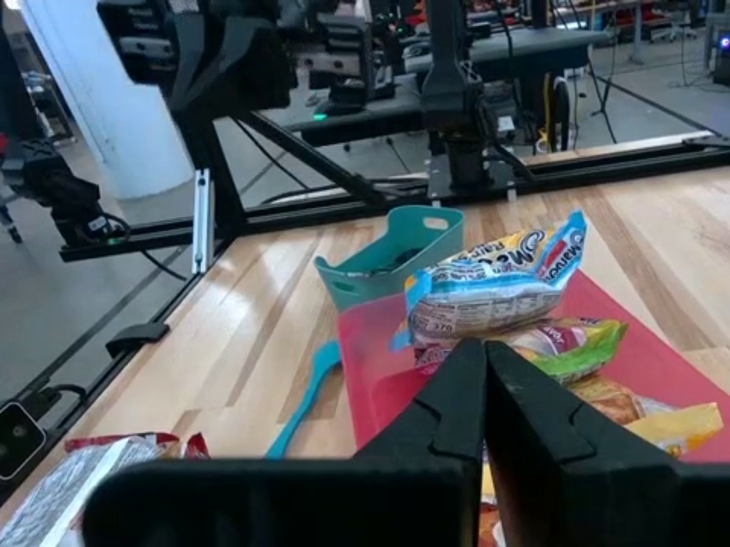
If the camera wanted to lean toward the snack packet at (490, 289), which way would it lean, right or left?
Right.

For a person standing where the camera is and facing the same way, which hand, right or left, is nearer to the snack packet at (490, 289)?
Right.

